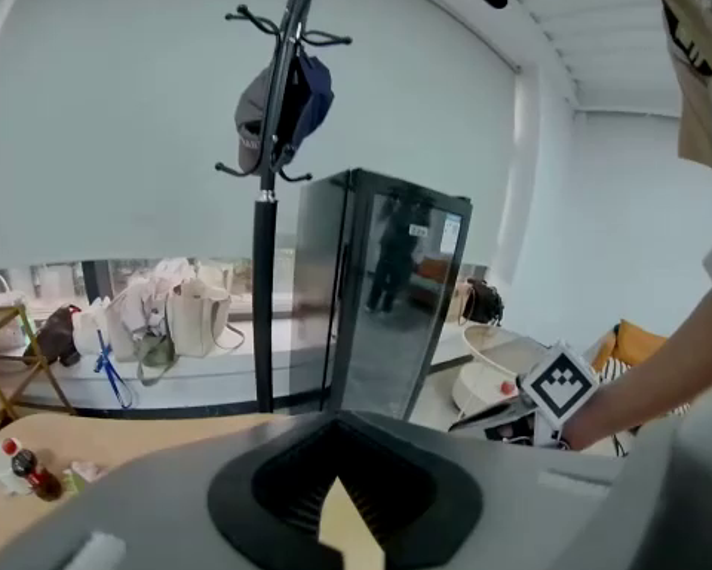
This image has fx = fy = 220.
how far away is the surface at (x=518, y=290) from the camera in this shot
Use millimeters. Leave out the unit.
1631

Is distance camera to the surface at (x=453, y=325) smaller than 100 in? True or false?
true

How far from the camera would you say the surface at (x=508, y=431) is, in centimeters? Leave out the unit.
20.6

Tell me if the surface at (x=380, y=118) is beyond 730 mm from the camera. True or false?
true

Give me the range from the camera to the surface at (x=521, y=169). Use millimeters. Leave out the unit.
1526

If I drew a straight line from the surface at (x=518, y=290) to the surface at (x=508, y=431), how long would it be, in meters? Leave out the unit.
1.835

